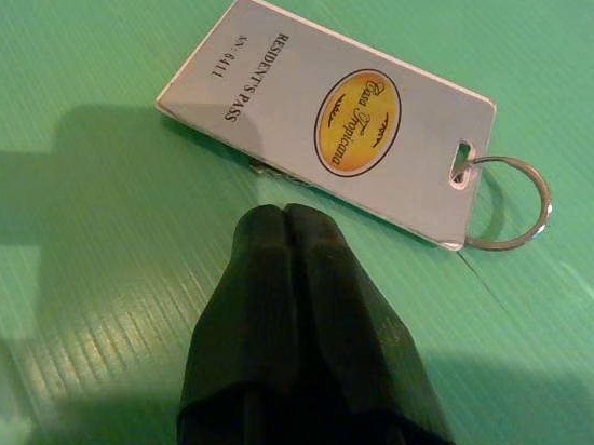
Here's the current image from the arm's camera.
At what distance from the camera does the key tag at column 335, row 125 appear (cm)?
Depth: 11.2 cm.

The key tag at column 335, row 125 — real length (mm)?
around 101 mm

